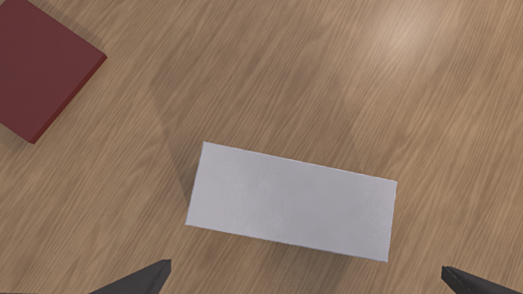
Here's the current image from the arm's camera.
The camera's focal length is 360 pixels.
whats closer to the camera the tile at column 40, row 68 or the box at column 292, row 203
the box
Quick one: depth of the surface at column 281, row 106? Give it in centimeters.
33 cm
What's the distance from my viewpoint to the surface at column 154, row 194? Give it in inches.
12 in
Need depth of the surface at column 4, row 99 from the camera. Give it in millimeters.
293 mm
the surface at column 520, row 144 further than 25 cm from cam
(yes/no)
yes
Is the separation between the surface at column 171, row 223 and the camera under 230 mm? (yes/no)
no
